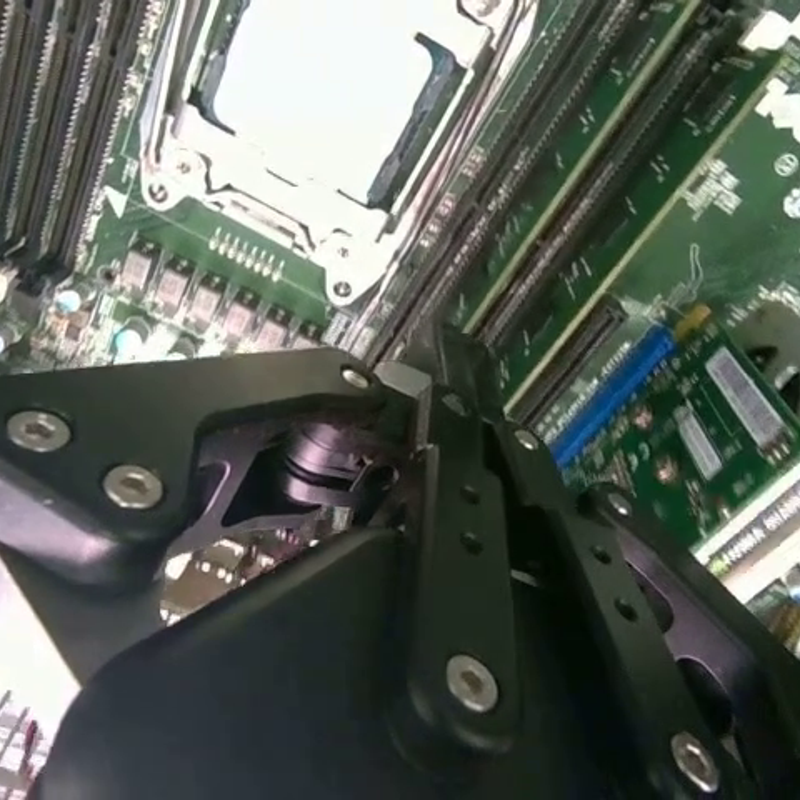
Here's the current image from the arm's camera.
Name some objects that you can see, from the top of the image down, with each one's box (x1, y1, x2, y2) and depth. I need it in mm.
1. black memory slot: [50, 0, 147, 262]; 170 mm
2. black memory slot: [17, 0, 102, 255]; 157 mm
3. black memory slot: [368, 2, 600, 360]; 153 mm
4. black memory slot: [478, 17, 735, 348]; 163 mm
5. cylindrical capacitor: [53, 283, 93, 315]; 189 mm
6. black memory slot: [510, 297, 627, 427]; 200 mm
7. cylindrical capacitor: [112, 317, 152, 360]; 197 mm
8. cylindrical capacitor: [165, 337, 198, 360]; 203 mm

